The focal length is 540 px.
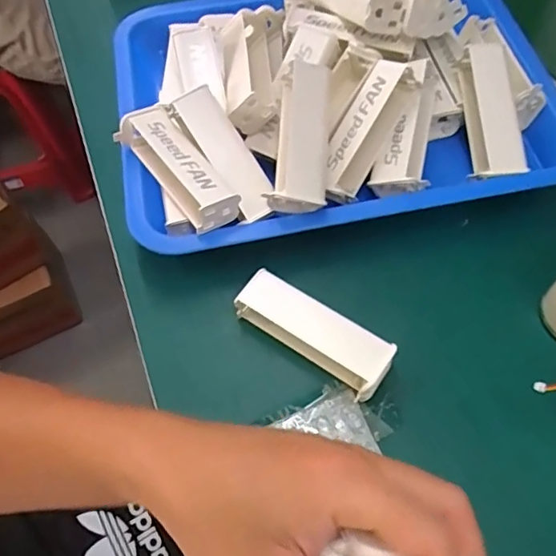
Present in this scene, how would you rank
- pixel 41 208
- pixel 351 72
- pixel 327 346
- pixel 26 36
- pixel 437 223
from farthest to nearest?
pixel 41 208
pixel 26 36
pixel 351 72
pixel 437 223
pixel 327 346

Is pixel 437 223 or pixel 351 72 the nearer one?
pixel 437 223

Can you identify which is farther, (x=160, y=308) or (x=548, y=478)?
(x=160, y=308)

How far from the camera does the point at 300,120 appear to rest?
0.36 m

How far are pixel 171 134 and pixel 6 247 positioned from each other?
2.414 feet

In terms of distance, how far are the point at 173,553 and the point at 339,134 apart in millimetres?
351

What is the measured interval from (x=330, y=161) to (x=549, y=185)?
15.2cm

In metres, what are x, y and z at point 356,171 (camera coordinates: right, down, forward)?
(0.057, -0.078, 0.393)

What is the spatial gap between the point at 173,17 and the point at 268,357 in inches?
12.76

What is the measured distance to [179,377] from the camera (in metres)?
0.38

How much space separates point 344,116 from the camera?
1.284 ft

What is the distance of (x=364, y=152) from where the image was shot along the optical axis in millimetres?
392

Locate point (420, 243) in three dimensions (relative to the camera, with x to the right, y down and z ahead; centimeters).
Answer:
(9.9, -2.4, 37.4)

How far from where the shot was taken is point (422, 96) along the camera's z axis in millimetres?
388

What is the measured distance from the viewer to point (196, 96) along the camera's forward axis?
1.266 ft

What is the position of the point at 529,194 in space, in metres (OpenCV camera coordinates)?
(0.173, -0.058, 0.371)

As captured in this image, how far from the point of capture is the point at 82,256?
4.183ft

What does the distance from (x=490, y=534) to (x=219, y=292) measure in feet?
0.78

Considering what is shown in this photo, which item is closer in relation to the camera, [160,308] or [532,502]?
[532,502]

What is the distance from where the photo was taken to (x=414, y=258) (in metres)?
0.38

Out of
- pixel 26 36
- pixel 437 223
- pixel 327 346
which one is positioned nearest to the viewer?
pixel 327 346

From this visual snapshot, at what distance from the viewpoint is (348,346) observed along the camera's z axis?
331 mm

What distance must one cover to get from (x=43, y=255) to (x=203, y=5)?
0.72m
